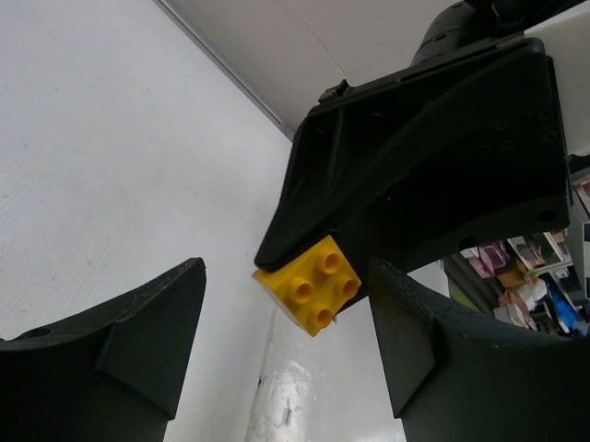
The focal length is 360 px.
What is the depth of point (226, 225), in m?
0.508
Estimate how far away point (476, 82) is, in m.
0.122
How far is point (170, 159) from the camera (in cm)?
47.9
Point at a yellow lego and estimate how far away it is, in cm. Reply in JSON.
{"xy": [312, 287], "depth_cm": 14.0}
